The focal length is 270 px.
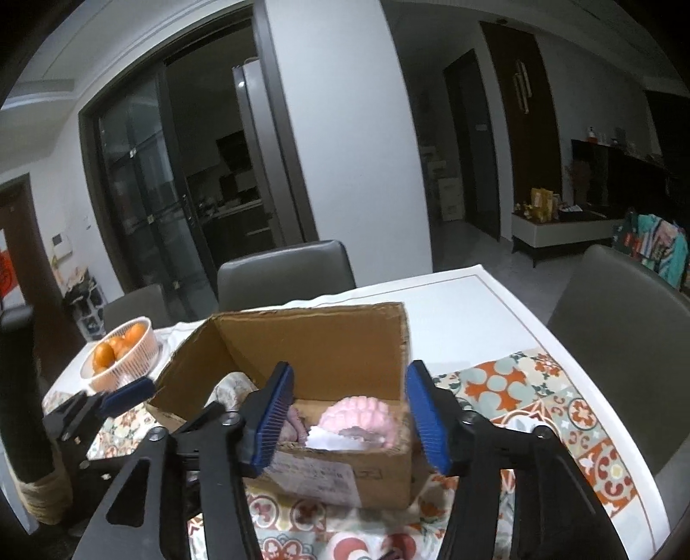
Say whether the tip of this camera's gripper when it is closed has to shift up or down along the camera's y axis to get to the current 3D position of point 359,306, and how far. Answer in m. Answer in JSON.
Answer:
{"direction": "up", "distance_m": 0.028}

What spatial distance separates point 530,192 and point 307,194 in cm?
204.2

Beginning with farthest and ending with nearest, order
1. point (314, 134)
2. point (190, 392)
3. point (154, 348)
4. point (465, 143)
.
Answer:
point (465, 143)
point (314, 134)
point (154, 348)
point (190, 392)

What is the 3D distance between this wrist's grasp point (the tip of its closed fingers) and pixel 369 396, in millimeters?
202

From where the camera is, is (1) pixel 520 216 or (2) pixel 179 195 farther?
(1) pixel 520 216

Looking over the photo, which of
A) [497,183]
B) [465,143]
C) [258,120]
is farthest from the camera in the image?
[465,143]

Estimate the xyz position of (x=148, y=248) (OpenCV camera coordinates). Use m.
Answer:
(-1.415, -0.341, 1.470)

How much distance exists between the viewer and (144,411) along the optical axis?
0.36m

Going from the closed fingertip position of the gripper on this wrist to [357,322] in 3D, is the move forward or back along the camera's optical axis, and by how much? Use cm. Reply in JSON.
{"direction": "forward", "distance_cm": 12.4}

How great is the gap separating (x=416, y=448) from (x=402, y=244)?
126.0 cm

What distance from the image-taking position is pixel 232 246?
3.27m

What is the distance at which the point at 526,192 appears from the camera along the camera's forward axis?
1.92 meters

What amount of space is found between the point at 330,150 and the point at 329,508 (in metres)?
1.33

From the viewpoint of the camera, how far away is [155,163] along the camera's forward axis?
1.19m

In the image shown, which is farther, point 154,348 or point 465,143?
point 465,143

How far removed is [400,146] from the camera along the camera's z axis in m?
1.15

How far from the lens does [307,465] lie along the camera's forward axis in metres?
0.14

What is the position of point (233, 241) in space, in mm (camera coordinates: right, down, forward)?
(-1529, -740, 3239)

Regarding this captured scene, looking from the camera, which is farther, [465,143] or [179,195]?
[465,143]

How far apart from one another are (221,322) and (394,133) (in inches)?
48.59

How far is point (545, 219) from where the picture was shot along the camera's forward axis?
5.605ft

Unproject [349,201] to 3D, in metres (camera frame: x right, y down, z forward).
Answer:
(0.005, -0.483, 1.288)

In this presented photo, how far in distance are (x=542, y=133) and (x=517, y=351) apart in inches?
99.92

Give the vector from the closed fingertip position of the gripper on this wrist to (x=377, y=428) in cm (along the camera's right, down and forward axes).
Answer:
(2.4, 8.3, 8.9)

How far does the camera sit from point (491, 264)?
81.90 inches

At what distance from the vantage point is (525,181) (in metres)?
1.86

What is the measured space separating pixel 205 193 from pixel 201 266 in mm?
2339
